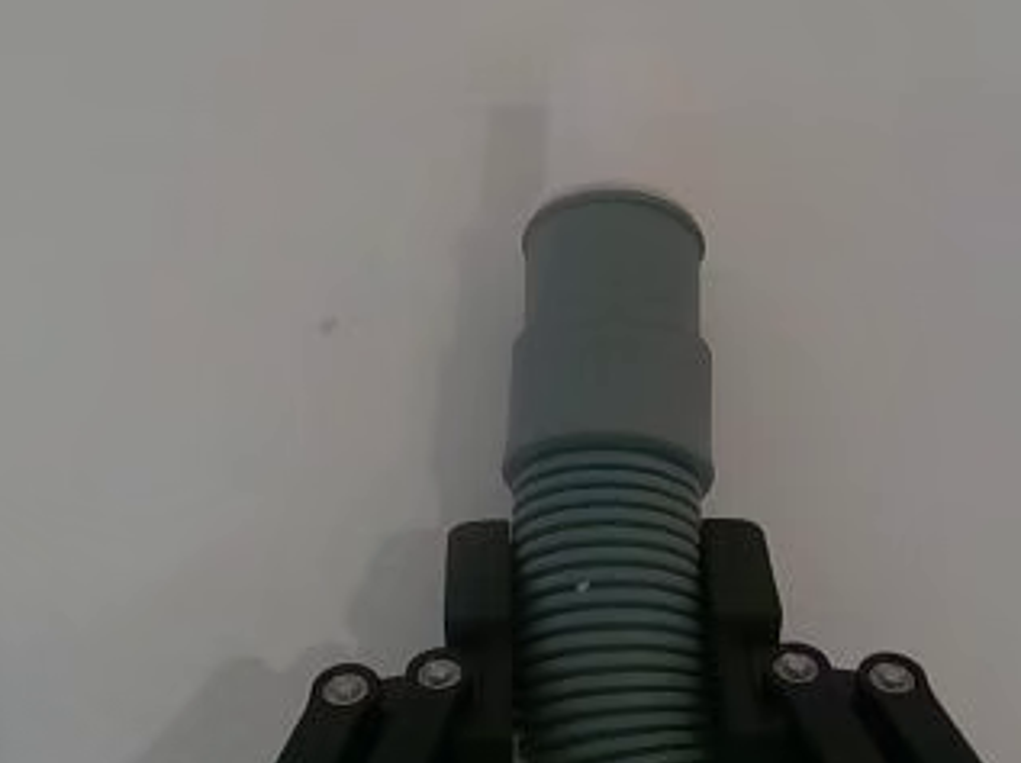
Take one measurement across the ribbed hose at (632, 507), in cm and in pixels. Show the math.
Real span ~ 2.3 cm
Endpoints: (515, 513), (701, 505)
Apparent span = sqrt((701 - 515)**2 + (513 - 505)**2) = 186 px
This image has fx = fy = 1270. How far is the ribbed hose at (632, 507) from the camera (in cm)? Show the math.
Distance from the camera = focal length * real span / apparent span = 1270 * 2.3 / 186 = 15.7 cm
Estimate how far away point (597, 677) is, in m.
0.15
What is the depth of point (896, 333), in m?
0.17
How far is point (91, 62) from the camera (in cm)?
17.4
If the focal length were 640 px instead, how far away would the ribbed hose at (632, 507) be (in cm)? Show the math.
Distance from the camera = focal length * real span / apparent span = 640 * 2.3 / 186 = 7.9 cm
